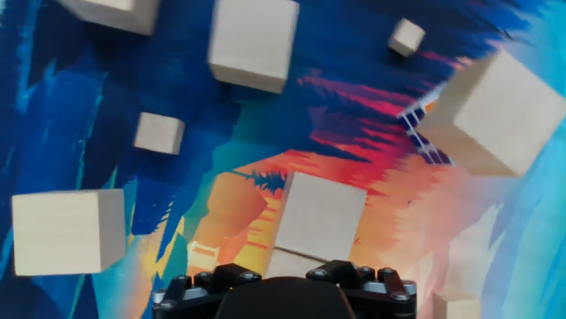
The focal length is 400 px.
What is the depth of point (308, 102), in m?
0.37
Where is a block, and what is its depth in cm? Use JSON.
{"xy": [69, 222], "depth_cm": 29.3}
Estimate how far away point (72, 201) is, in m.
0.29
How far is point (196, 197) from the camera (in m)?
0.36
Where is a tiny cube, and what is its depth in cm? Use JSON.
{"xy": [160, 128], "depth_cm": 32.7}
